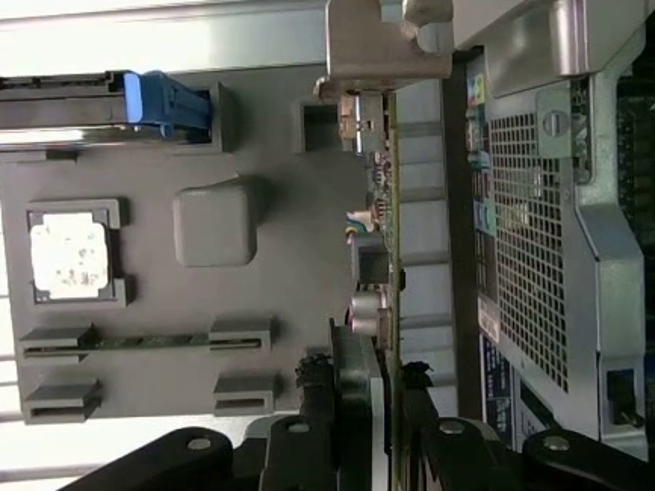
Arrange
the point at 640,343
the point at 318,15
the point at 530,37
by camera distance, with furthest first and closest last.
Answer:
the point at 318,15, the point at 530,37, the point at 640,343

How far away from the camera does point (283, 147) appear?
35.4 centimetres

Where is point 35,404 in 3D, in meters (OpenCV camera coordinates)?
(-0.171, 0.092, 0.353)

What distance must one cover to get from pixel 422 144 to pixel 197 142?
0.443 feet

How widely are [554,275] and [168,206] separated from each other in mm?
224

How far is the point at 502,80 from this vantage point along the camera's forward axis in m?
0.280

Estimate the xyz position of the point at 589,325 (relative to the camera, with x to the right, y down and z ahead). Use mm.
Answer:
(92, 28, 211)

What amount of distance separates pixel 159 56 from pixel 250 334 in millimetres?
173

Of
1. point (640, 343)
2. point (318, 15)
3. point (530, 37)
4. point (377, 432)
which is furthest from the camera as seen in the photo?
point (318, 15)

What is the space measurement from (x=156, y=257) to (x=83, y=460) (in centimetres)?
14.4

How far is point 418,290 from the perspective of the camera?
0.374m

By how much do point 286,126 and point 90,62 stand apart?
125 millimetres

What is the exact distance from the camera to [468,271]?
35.4 centimetres

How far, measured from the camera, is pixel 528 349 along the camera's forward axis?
0.278m

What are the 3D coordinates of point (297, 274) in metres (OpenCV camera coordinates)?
(-0.018, 0.017, 0.366)

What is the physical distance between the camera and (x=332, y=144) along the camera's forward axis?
354mm

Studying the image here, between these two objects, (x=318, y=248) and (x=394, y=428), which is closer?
(x=394, y=428)

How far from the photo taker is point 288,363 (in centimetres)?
37.4

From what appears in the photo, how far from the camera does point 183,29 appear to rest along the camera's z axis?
0.347 meters

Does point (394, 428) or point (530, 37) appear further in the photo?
point (530, 37)

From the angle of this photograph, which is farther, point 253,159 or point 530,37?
point 253,159

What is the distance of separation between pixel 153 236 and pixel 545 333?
8.99 inches

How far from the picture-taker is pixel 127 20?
1.136 ft
